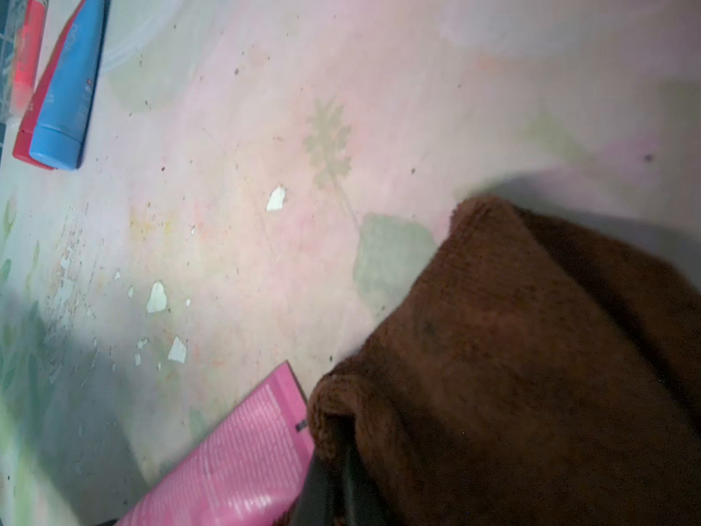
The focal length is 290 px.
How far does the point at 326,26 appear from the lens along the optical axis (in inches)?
4.94

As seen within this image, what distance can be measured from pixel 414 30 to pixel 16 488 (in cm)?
45.8

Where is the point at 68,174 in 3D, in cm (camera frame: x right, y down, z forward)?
(-26.3, -7.7, 25.7)

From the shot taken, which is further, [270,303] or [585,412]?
[270,303]

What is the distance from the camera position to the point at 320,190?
117mm

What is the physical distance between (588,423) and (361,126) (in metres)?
0.10

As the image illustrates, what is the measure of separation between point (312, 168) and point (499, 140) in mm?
66

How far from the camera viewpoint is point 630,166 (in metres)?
0.07

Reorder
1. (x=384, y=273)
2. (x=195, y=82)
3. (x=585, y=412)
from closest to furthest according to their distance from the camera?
1. (x=585, y=412)
2. (x=384, y=273)
3. (x=195, y=82)

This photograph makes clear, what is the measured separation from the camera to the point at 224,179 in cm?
14.7

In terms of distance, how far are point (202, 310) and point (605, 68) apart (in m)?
0.17

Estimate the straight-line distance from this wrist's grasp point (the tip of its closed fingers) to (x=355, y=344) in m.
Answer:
0.03

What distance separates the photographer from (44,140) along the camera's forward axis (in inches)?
8.74

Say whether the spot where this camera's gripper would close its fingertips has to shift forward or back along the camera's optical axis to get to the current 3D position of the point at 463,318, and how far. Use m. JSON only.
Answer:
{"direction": "back", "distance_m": 0.017}

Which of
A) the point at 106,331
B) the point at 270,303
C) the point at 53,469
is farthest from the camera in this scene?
the point at 53,469

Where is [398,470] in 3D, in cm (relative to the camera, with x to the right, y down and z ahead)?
(1.1, 4.6, 7.0)

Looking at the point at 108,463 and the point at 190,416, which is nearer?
the point at 190,416

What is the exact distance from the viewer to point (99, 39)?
0.25 metres

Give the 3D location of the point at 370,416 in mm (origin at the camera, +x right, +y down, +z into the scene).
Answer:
(5, 36, 75)

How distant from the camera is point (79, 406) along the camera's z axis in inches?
7.90

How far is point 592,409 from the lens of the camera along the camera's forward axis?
0.07m

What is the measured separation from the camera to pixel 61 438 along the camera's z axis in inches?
8.28

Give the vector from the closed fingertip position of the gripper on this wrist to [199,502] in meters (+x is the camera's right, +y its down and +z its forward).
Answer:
(-0.052, 0.033, 0.014)

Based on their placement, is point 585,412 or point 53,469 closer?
point 585,412

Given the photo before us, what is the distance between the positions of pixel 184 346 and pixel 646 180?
182 millimetres

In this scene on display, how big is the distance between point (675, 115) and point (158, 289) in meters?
0.21

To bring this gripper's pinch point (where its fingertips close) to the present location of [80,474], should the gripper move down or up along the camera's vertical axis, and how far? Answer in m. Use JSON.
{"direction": "down", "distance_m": 0.087}
